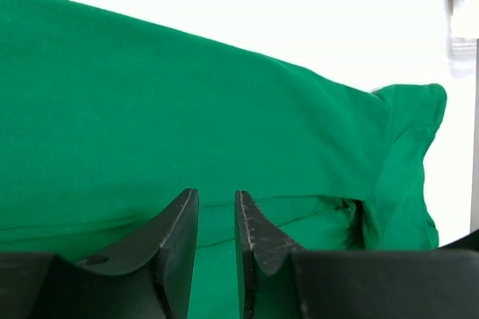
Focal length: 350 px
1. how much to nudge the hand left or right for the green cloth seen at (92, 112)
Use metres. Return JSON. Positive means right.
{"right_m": -0.060}
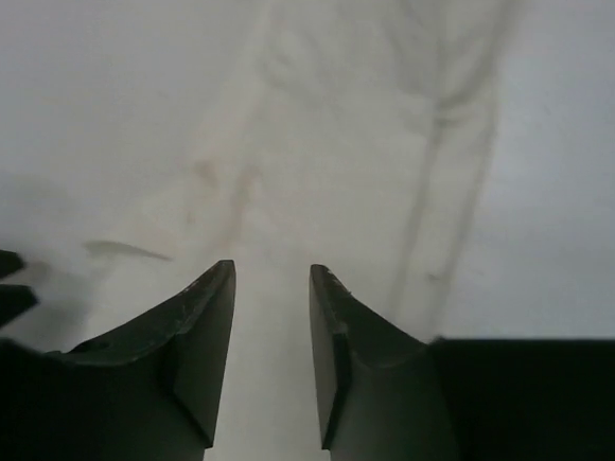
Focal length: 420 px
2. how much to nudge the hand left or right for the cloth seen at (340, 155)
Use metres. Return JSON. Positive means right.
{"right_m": 0.039}
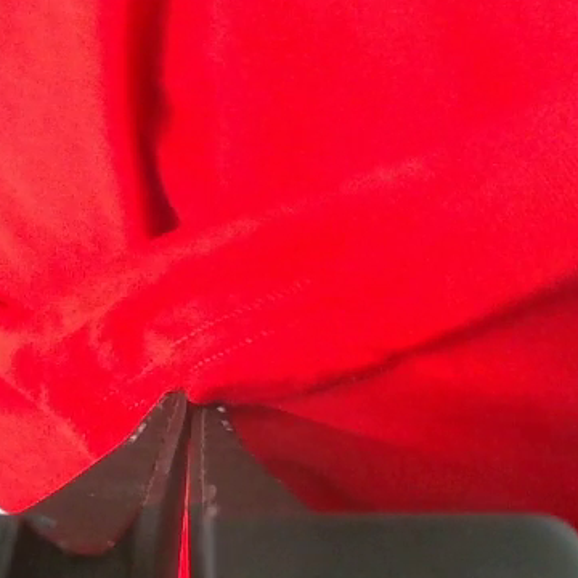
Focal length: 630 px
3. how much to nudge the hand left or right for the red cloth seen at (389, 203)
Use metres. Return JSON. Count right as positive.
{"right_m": 0.037}
